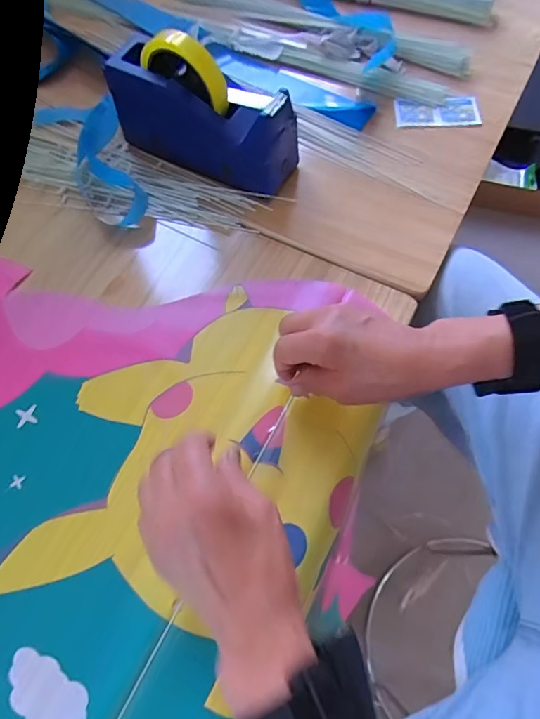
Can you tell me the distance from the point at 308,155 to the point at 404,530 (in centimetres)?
66.7

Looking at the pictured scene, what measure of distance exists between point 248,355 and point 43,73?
50.8cm

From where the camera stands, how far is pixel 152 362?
1.437 feet

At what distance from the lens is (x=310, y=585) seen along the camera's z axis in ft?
1.240

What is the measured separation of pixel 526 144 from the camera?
1.092 meters

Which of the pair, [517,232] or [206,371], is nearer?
[206,371]

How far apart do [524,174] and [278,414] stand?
1.078 m

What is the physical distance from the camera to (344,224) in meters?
0.492

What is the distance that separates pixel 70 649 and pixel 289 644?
0.208 m

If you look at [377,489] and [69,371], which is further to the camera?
[377,489]

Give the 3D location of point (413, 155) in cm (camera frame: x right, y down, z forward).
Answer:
(16.6, -23.7, 52.9)

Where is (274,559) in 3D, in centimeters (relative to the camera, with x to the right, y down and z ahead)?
(0.3, 11.6, 26.5)

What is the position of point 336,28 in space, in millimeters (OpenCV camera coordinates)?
(87, -435, 599)

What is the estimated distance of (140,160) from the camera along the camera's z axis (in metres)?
0.536

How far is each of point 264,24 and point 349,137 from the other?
0.802 ft

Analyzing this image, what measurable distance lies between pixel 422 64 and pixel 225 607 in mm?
651

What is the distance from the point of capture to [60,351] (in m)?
0.447

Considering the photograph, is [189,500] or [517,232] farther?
[517,232]

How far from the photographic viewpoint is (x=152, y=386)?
0.428 m

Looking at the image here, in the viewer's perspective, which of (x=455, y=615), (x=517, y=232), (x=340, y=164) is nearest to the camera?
(x=340, y=164)

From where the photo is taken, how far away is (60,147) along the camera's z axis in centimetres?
54.5

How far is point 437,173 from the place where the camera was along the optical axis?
0.518m

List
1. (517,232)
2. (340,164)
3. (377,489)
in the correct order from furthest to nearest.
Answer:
1. (517,232)
2. (377,489)
3. (340,164)
